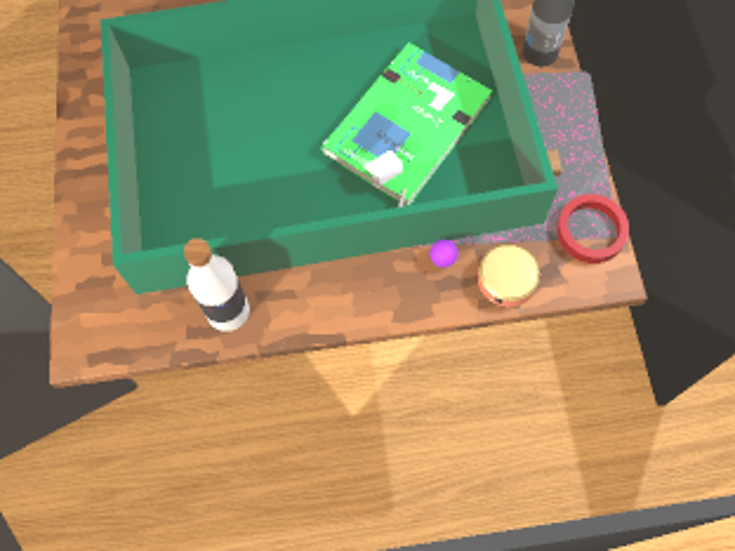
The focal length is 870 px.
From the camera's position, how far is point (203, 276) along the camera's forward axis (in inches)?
42.34

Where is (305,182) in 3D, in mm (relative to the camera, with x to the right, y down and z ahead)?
(-94, -141, 1316)

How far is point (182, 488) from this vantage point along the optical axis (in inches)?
79.75

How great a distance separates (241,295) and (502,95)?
51.0 cm

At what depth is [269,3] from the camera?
1.30 meters

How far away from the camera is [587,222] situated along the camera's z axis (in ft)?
4.23

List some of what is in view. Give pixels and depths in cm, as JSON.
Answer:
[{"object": "book", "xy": [408, 121], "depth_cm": 132.3}, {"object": "can", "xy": [507, 274], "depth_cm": 122.6}, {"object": "bottle", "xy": [215, 286], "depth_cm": 109.7}]

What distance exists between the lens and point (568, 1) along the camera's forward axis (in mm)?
1242

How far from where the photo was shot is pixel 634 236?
2.02 metres

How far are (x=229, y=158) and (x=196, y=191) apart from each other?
0.07 meters

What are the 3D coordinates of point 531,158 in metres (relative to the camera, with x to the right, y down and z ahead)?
(0.235, -0.167, 1.238)

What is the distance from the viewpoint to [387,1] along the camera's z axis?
1.34 metres

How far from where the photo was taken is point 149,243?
1287mm
